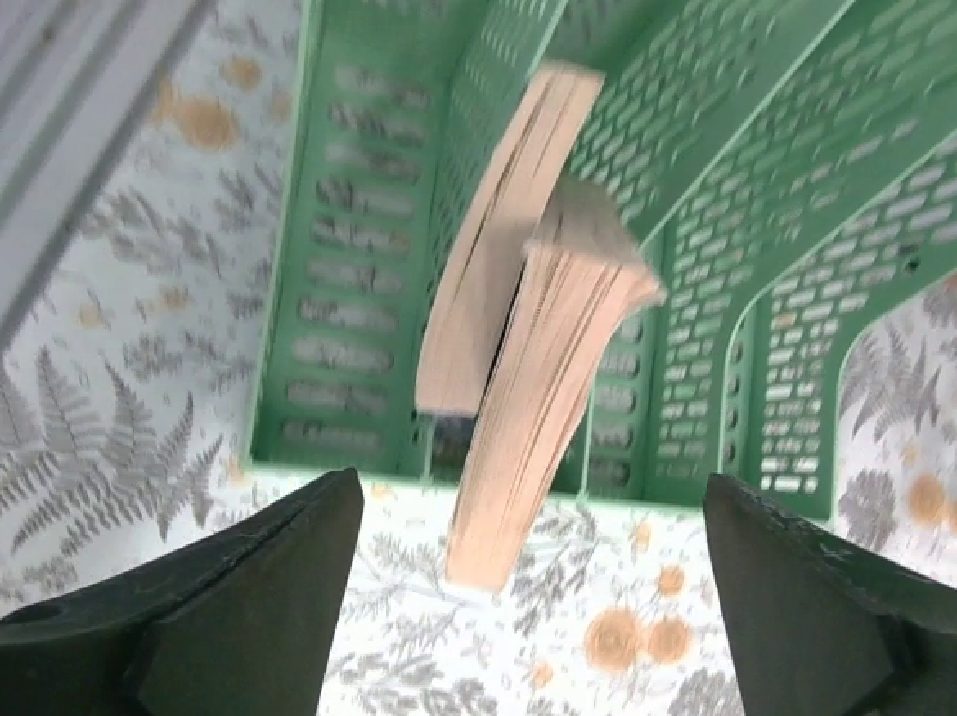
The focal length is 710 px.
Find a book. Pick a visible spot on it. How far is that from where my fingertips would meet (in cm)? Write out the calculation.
Where the fingertips would meet: pixel (529, 488), depth ≈ 14.9 cm
Book: pixel (591, 281), depth ≈ 21.5 cm
Ahead = object depth - fingertip depth = 21.5 - 14.9 = 6.6 cm
Right of the fingertips ≈ 1.8 cm
Down from the fingertips ≈ -5.5 cm
Total distance = √(ahead² + right² + down²) = √(6.6² + 1.8² + (-5.5)²) = 8.8 cm
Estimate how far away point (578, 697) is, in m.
0.442
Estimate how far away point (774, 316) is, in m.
0.484
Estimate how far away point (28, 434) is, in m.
0.353
